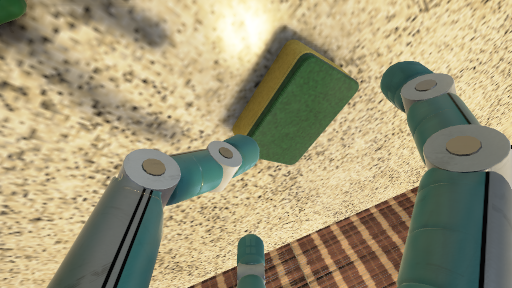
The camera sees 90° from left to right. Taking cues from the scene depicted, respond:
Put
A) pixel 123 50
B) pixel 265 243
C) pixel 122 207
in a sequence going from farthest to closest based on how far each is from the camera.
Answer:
pixel 265 243, pixel 123 50, pixel 122 207

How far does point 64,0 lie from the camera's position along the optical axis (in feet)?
0.437

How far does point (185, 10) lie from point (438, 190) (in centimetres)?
15.7

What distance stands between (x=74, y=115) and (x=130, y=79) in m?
0.046

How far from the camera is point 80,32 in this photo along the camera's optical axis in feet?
0.475

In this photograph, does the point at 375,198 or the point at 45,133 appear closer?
the point at 45,133

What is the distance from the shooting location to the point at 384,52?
23.2 centimetres

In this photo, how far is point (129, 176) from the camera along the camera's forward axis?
0.073m

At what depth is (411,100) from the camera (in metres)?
0.090

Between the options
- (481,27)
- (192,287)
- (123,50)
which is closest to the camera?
(123,50)

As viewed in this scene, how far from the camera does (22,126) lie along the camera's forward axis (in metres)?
0.168

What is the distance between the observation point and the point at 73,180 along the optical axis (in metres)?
0.210

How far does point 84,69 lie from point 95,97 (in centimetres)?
2.0

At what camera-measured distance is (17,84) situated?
151 millimetres

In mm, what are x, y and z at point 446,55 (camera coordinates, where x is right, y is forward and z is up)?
(196, 263, 91)

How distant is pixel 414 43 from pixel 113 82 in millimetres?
255

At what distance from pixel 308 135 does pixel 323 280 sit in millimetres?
816

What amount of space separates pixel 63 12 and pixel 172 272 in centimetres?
35.6

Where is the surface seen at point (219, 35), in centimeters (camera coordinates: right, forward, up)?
(-2.4, 17.2, 7.3)

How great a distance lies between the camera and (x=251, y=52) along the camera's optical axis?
0.188 meters

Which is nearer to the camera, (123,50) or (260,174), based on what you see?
(123,50)

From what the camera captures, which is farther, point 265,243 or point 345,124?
point 265,243

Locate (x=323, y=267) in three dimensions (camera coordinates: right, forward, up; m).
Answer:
(0.234, 0.889, -0.428)
